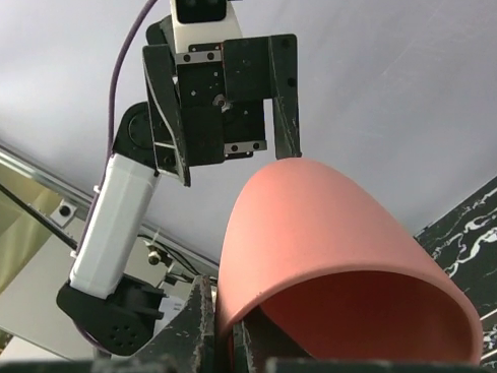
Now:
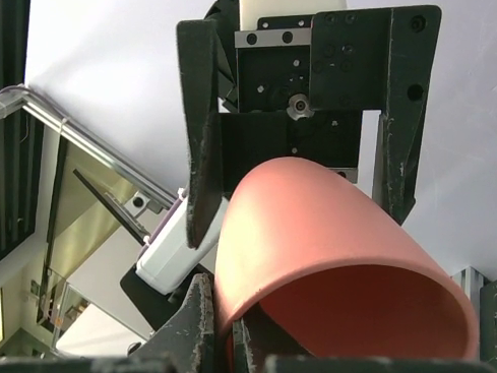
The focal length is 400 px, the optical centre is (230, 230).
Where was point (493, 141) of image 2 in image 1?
[388, 119]
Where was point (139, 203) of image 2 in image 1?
[66, 212]
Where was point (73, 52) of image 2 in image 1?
out of view
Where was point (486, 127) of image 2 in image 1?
[381, 107]
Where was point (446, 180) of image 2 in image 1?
[354, 157]
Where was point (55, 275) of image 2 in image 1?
out of view
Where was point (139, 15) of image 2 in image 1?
[51, 18]
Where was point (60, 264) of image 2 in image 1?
out of view
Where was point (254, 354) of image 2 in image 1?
on the gripper
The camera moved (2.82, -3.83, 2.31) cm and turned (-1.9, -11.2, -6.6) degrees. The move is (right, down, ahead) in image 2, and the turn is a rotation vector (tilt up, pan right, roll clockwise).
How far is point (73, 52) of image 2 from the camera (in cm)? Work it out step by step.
Same point in image 1: out of view, so can't triangulate
Estimated depth ≈ 74.0 cm
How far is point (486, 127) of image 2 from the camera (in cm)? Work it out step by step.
Same point in image 1: (381, 107)
Lens distortion: small
Corrected for the turn = (381, 107) rotated by (1.9, 11.2, 6.6) degrees = (497, 104)
Disparity in y = 104 - 127 = -23 px
Pixels from centre = 104 - 230 = -126 px
Depth = (focal length * move down - pixels from centre * move ahead) / disparity = (400 * (-3.83) - (-126) * 2.31) / (-23) = (-1532 - (-291.06)) / (-23) = -1240.94 / (-23) = 54.0 cm
